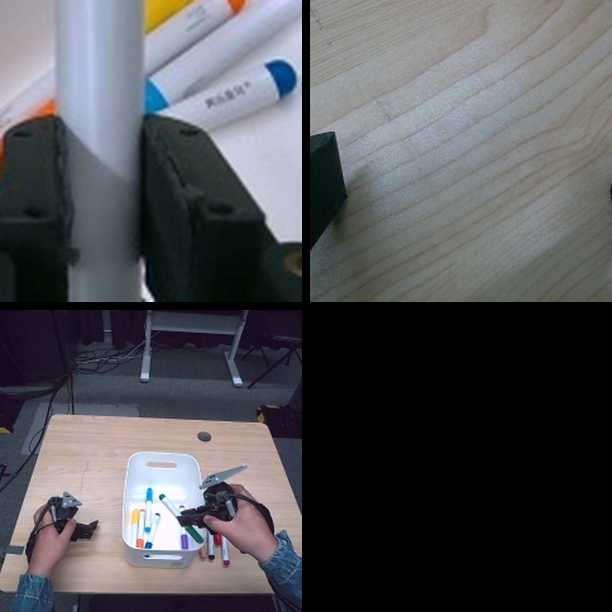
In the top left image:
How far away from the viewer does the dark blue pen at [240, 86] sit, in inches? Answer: Approx. 10.2 in.
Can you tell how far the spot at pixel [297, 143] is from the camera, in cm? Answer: Approx. 25.5 cm.
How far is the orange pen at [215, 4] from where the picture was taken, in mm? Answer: Approx. 262 mm.
